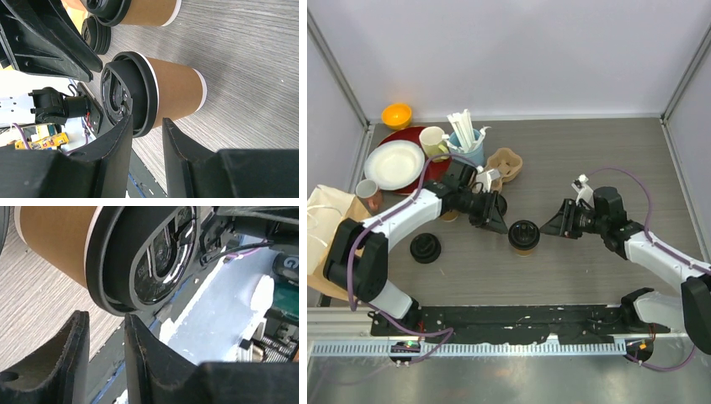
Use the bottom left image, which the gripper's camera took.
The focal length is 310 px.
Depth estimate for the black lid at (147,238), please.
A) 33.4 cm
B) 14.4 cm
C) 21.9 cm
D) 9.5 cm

B

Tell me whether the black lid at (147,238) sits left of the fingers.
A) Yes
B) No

B

